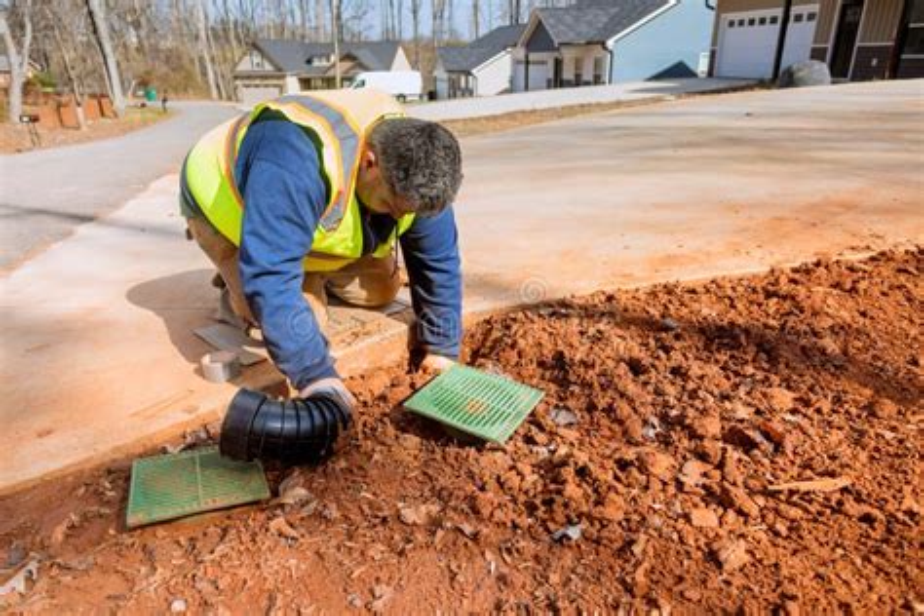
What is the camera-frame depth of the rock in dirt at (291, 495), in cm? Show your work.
Edges: (273, 501), (311, 493)
Physical size parallel to the image plane: about 10.1 cm
Apparent size = sqrt((311 - 273)^2 + (501 - 493)^2) = 39 px
Focal length: about 620 px
Distance from the camera = focal length * physical size / apparent size = 620 * 10.1 / 39 = 160.6 cm
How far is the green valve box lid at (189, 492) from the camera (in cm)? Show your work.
Edges: (127, 496), (263, 468)
Physical size parallel to the image plane: about 37.2 cm
Apparent size = sqrt((263 - 127)^2 + (496 - 468)^2) = 139 px
Distance from the camera = focal length * physical size / apparent size = 620 * 37.2 / 139 = 165.9 cm
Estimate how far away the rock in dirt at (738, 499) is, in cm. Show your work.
Edges: (722, 483), (758, 516)
Physical size parallel to the image plane: about 11.8 cm
Apparent size = sqrt((758 - 722)^2 + (516 - 483)^2) = 49 px
Distance from the camera = focal length * physical size / apparent size = 620 * 11.8 / 49 = 149.3 cm
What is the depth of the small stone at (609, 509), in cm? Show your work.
Edges: (593, 508), (625, 508)
Physical size parallel to the image plane: about 7.5 cm
Apparent size = 625 - 593 = 32 px
Distance from the camera = focal length * physical size / apparent size = 620 * 7.5 / 32 = 145.3 cm
